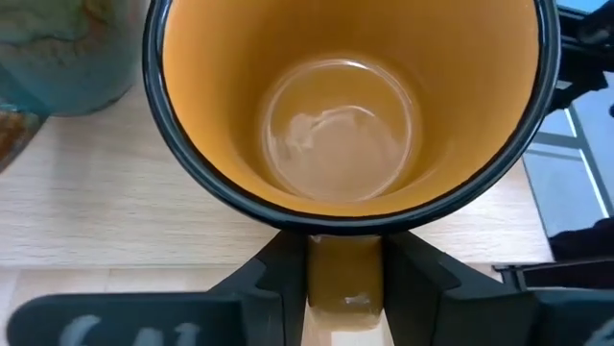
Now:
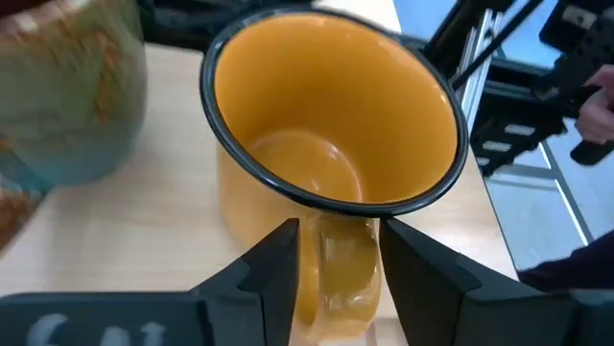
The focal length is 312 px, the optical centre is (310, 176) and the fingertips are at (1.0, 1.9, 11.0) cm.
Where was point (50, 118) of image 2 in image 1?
[32, 17]
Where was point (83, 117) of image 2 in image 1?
[72, 21]
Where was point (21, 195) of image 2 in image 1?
[16, 116]
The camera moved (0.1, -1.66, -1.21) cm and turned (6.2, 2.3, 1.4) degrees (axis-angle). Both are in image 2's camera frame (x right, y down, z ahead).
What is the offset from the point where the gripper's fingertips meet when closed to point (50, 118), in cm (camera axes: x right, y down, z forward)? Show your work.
In image 1: (32, 17)
Lens distortion: small
Corrected for the turn = (32, 17) rotated by (-6.2, -2.3, -1.4) degrees = (19, 59)
Parallax in y = 59 - 118 = -59 px
Pixels from centre = 59 - 176 = -117 px
Depth = (focal length × move down - pixels from centre × move ahead) / parallax = (312 × (-1.66) - (-117) × (-1.21)) / (-59) = (-517.92 - 141.57) / (-59) = -659.49 / (-59) = 11.2 cm
Right of the camera ≈ -9.5 cm
Down from the camera ≈ -2.1 cm
Offset = (right, down, depth) - fingertips = (-9.5, -2.1, 11.2) - (1.0, 1.9, 11.0) = (-10.5, -4.0, 0.2) cm
Between the fingers? no
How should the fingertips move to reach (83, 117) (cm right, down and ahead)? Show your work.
In image 1: (72, 21)
Lens distortion: small
Corrected for the turn = (72, 21) rotated by (-6.2, -2.3, -1.4) degrees = (60, 63)
Parallax in y = 63 - 117 = -54 px
Pixels from centre = 63 - 176 = -113 px
Depth = (focal length × move down - pixels from centre × move ahead) / parallax = (312 × (-1.66) - (-113) × (-1.21)) / (-54) = (-517.92 - 136.73) / (-54) = -654.65 / (-54) = 12.1 cm
Right of the camera = (x - centre x) × depth / focal length = (83 - 310) × 12.1 / 312 = -8.8 cm
Down from the camera = (y - centre y) × depth / focal length = (117 - 176) × 12.1 / 312 = -2.3 cm
Offset = (right, down, depth) - fingertips = (-8.8, -2.3, 12.1) - (1.0, 1.9, 11.0) = (-9.8, -4.2, 1.1) cm
Between the fingers? no
